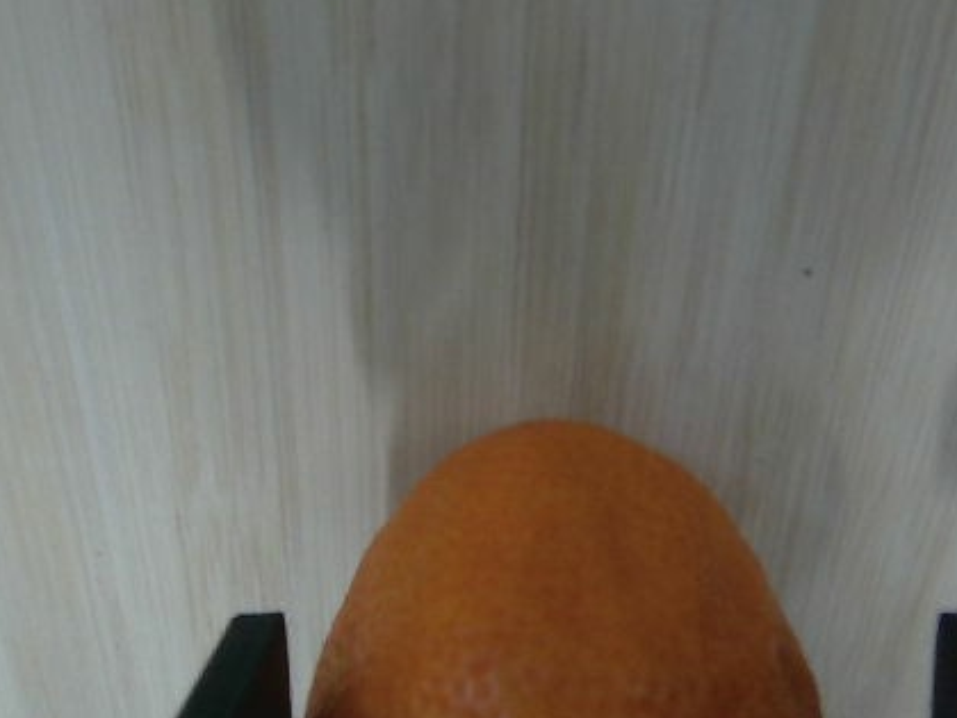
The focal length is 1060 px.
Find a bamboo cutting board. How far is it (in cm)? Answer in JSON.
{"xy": [192, 208], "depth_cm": 16.1}
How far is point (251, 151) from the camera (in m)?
0.157
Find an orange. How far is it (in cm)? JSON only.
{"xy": [561, 655], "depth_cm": 13.1}
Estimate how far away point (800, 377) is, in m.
0.170
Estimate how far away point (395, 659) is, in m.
0.135
